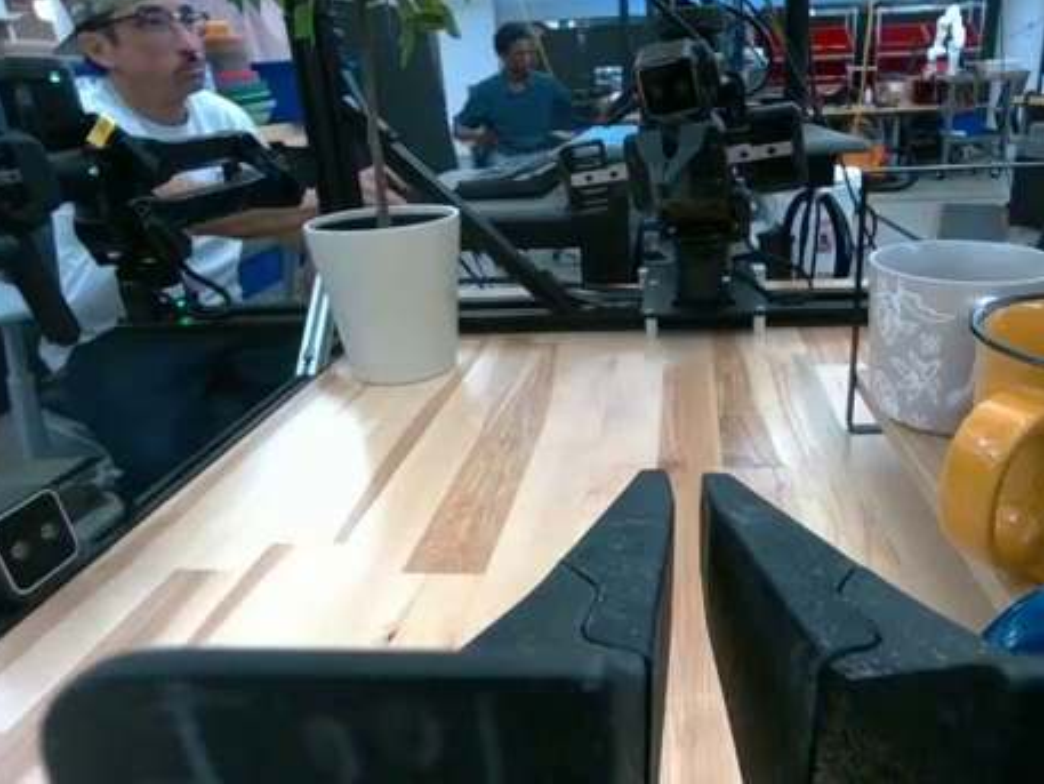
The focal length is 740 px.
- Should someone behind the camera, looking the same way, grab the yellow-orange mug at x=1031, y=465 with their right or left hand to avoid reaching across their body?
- right
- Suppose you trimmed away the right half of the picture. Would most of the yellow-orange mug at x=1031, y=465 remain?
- no
